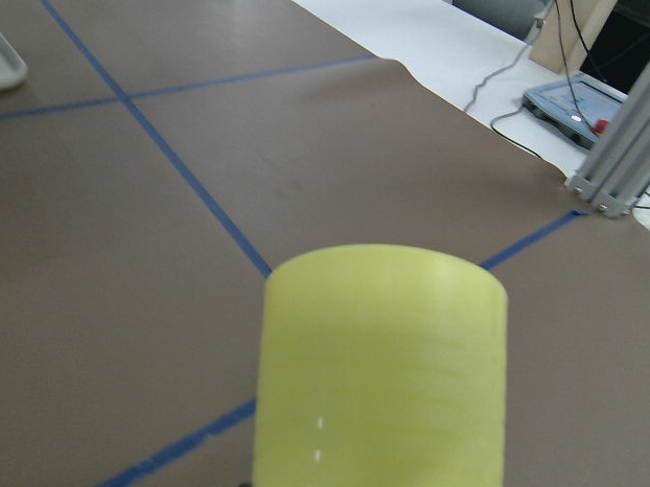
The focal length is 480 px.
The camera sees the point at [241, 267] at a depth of 39 cm.
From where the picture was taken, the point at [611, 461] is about 33 cm away.
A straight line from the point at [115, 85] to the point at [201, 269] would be 30 cm long.
